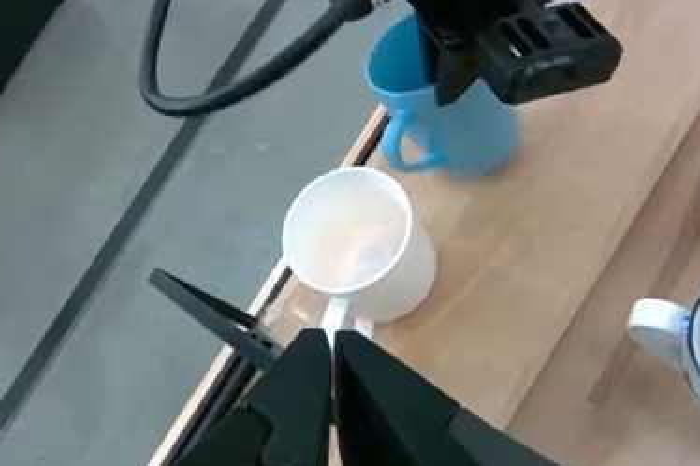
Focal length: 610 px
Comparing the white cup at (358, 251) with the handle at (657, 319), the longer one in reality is the white cup.
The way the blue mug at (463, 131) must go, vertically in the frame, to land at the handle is down.
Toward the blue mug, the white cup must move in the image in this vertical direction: up.
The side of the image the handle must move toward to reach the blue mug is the left.
